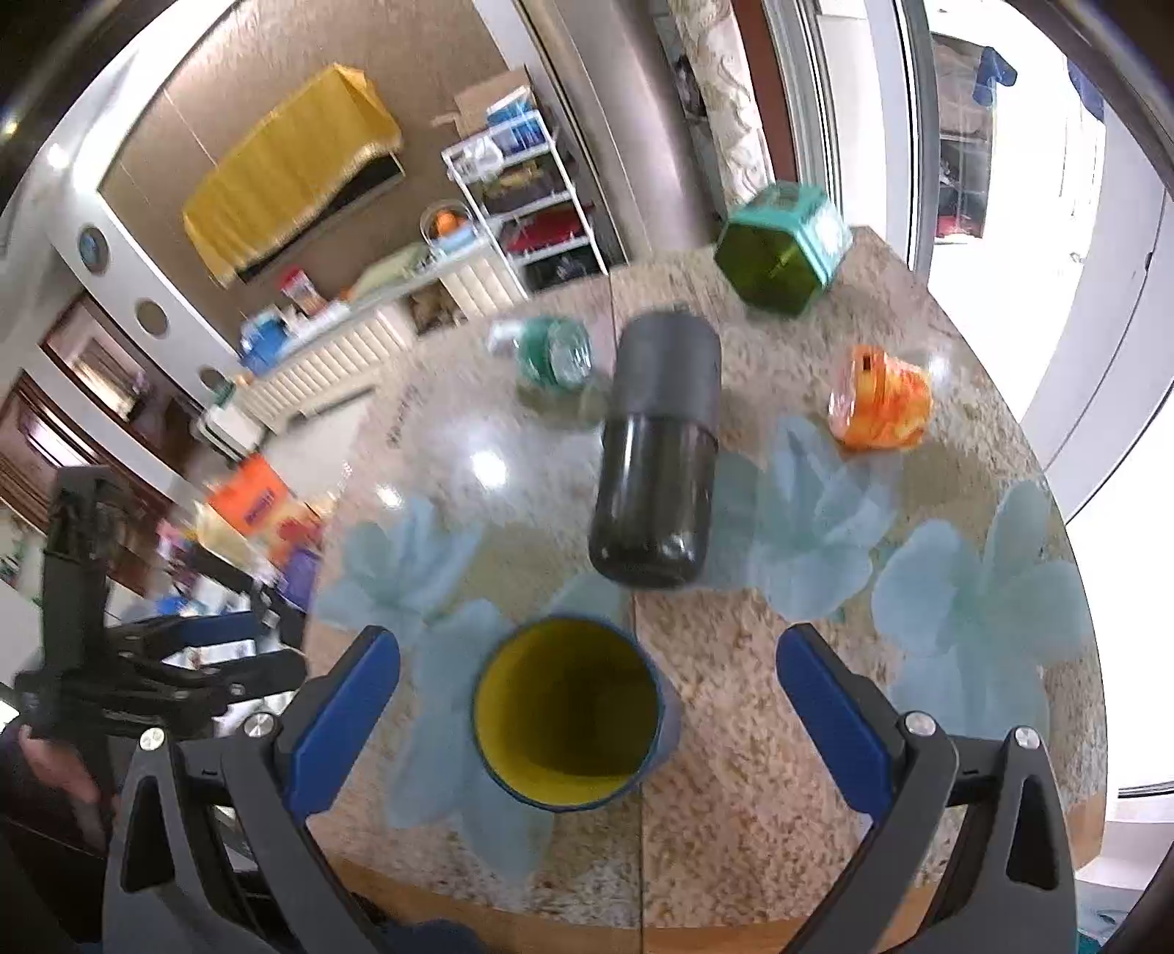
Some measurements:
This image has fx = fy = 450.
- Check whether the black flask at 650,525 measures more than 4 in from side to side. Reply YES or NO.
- NO
